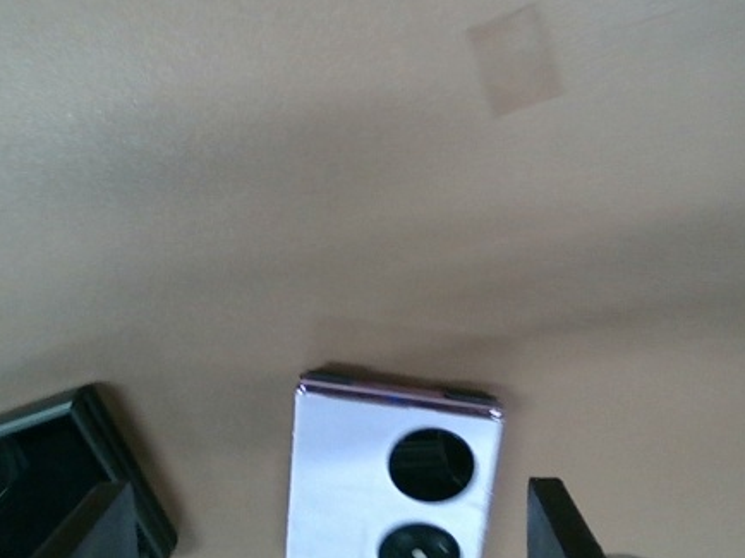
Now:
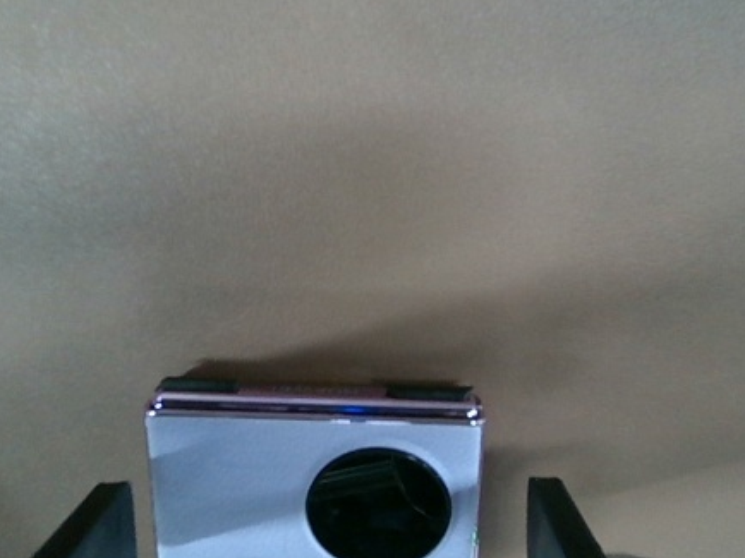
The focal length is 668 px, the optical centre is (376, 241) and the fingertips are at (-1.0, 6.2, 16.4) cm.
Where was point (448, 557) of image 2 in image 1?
[472, 500]
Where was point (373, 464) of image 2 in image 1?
[431, 437]
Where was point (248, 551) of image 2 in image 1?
[348, 483]
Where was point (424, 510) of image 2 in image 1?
[459, 469]
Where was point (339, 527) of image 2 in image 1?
[405, 473]
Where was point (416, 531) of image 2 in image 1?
[452, 481]
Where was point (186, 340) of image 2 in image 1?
[321, 348]
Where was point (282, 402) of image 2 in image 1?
[379, 393]
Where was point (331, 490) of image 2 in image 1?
[403, 450]
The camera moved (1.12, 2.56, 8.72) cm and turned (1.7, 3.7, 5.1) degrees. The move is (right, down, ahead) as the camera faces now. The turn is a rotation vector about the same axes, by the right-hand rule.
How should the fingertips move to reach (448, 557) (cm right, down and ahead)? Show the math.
Same point in image 1: (472, 500)
Lens distortion: small
Without the rotation = (472, 500) rotated by (-1.7, -3.7, -5.1) degrees = (453, 513)
Disparity in y = 513 - 557 = -44 px
Pixels from centre = 513 - 241 = 272 px
Depth = (focal length * move down - pixels from centre * move ahead) / disparity = (668 * 2.56 - 272 * 8.72) / (-44) = (1710.08 - 2371.84) / (-44) = -661.76 / (-44) = 15.0 cm
Right of the camera = (x - centre x) * depth / focal length = (448 - 376) * 15.0 / 668 = 1.6 cm
Down from the camera = (y - centre y) * depth / focal length = (557 - 241) * 15.0 / 668 = 7.1 cm
From the fingertips = (right, down, depth) - fingertips = (1.6, 7.1, 15.0) - (-1.0, 6.2, 16.4) = (2.6, 0.9, -1.4) cm
Between the fingers? maybe
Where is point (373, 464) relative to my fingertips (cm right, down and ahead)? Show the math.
Same point in image 1: (431, 437)
Lens distortion: small
Without the rotation = (431, 437) rotated by (-1.7, -3.7, -5.1) degrees = (406, 454)
Disparity in x = 406 - 373 = 33 px
Pixels from centre = 406 - 376 = 30 px
Depth = (focal length * move right - pixels from centre * move ahead) / disparity = (668 * 1.12 - 30 * 8.72) / 33 = (748.16 - 261.6) / 33 = 486.56 / 33 = 14.7 cm
Right of the camera = (x - centre x) * depth / focal length = (373 - 376) * 14.7 / 668 = -0.1 cm
Down from the camera = (y - centre y) * depth / focal length = (464 - 241) * 14.7 / 668 = 4.9 cm
From the fingertips = (right, down, depth) - fingertips = (-0.1, 4.9, 14.7) - (-1.0, 6.2, 16.4) = (0.9, -1.3, -1.7) cm
Between the fingers? maybe
